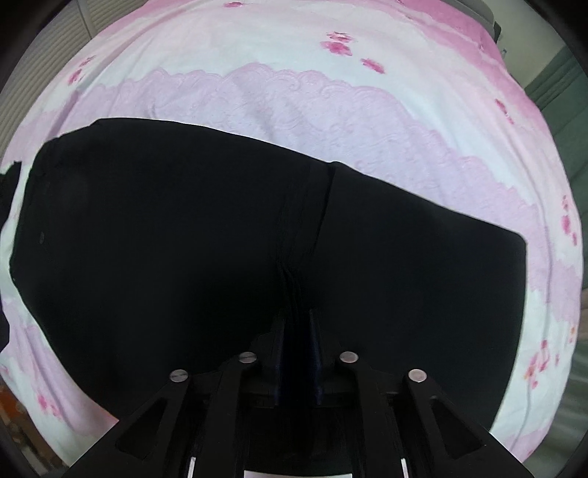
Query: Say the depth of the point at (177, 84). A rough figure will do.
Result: From the lens, the point at (177, 84) is about 0.18 metres away.
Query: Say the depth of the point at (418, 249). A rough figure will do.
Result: From the lens, the point at (418, 249) is about 0.14 metres away.
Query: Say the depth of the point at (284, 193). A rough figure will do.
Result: From the lens, the point at (284, 193) is about 0.15 metres away.
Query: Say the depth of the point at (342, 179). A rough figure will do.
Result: From the lens, the point at (342, 179) is about 0.15 metres away.
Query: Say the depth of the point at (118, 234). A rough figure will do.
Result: From the lens, the point at (118, 234) is about 0.13 metres away.
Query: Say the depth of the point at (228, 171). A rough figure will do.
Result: From the lens, the point at (228, 171) is about 0.15 metres away.
